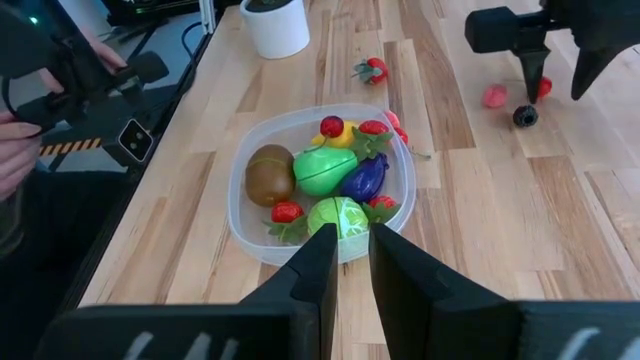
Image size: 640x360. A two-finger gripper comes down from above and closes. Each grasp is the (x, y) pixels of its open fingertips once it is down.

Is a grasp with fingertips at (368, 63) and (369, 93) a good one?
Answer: Yes

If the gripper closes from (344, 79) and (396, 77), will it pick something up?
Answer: Yes

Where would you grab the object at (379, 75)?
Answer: [[345, 78], [398, 73]]

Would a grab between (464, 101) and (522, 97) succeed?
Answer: No

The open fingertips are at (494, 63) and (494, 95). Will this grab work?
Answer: No

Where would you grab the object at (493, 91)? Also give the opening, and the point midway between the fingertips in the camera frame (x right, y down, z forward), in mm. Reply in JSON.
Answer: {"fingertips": [[476, 108], [511, 89]], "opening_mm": 52, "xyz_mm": [195, -97, 379]}

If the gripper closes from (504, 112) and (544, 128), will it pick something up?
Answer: Yes

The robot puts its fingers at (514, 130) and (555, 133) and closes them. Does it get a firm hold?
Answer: No

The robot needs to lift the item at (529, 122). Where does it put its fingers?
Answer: [[493, 110], [557, 132]]

